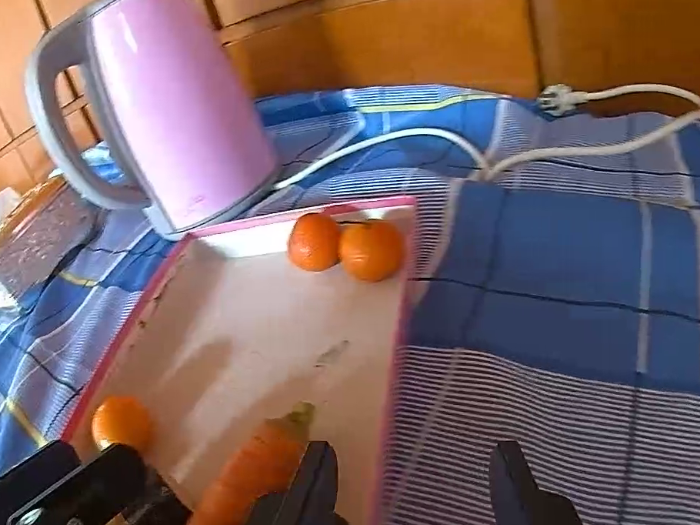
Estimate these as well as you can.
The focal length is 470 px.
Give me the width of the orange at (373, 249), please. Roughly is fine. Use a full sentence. A grasp on the orange at (373, 249) requires a jaw opening of about 4 centimetres.
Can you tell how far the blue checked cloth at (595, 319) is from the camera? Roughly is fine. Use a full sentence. The blue checked cloth at (595, 319) appears at a camera distance of 24 centimetres.
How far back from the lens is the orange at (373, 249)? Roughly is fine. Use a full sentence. The camera is separated from the orange at (373, 249) by 28 centimetres.
